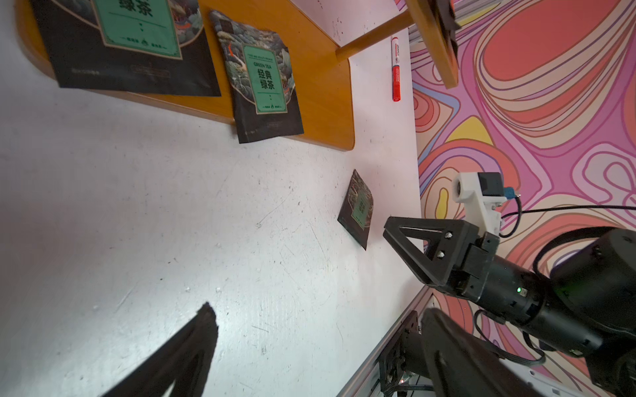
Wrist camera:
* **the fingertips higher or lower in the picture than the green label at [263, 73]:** lower
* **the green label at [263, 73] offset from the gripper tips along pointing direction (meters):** 0.151
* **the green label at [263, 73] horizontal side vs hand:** left
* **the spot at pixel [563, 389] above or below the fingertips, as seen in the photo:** below
